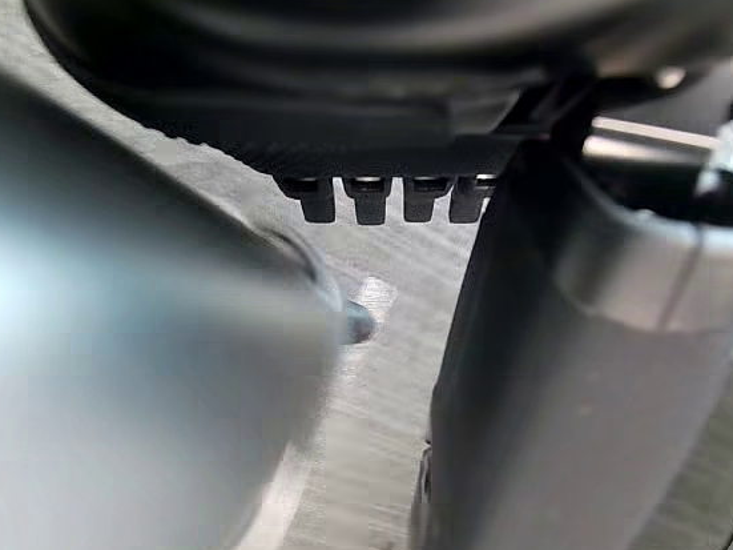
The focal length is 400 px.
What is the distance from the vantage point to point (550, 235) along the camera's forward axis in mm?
47

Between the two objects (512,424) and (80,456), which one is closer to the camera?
(512,424)

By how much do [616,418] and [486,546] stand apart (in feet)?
0.105

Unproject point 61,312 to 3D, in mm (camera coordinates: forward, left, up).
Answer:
(123, 91, -11)

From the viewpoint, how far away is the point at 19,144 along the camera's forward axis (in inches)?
4.80

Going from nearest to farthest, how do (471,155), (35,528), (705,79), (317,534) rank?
(705,79) < (471,155) < (35,528) < (317,534)

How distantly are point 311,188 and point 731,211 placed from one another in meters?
0.086

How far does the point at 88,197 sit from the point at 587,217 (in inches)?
5.70

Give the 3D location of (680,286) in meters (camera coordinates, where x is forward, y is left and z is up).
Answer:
(0.040, -0.033, -0.001)

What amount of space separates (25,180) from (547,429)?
0.133 meters

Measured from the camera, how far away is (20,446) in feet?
0.374

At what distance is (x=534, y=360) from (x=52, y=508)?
0.494 feet

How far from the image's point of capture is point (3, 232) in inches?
4.88

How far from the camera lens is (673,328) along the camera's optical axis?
0.041 metres

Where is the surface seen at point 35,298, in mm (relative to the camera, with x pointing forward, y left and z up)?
(120, 96, -7)

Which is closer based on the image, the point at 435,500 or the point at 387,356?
the point at 435,500

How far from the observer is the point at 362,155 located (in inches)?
2.53

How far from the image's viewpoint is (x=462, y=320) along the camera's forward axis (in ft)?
0.216

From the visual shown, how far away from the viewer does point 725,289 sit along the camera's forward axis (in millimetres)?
39

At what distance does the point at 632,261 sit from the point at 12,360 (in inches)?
5.78

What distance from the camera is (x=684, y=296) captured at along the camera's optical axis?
4.0 centimetres

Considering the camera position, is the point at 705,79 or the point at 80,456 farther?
the point at 80,456

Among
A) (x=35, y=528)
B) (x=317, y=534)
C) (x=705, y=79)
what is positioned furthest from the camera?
(x=317, y=534)
